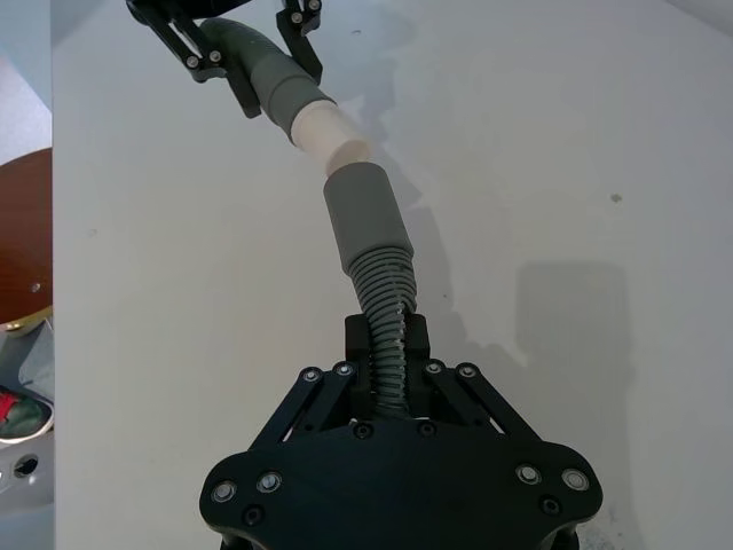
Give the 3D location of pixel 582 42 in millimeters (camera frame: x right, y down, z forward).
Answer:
(178, -193, 370)

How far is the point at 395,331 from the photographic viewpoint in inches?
6.45

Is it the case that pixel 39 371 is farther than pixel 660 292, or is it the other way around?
pixel 39 371

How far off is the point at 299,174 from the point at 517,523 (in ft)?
0.894

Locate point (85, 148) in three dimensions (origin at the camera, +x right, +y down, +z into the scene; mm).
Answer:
(-239, -107, 377)

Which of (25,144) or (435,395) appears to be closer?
(435,395)

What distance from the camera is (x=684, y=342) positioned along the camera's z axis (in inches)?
8.39

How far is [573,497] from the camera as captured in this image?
9.9 cm

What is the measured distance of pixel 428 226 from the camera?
28.6cm

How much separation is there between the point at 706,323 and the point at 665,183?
0.340 ft

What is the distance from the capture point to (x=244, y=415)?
8.73 inches

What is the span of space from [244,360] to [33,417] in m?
1.064

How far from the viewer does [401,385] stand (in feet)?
0.511

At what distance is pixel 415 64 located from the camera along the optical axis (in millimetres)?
390

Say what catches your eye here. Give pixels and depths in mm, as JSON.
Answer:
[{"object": "smooth cuff", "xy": [365, 219], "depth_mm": 181}, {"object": "ribbing", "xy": [387, 304], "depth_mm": 167}]

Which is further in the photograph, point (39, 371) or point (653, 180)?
point (39, 371)

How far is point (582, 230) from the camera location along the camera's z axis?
10.45 inches

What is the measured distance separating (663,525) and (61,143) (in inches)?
18.97
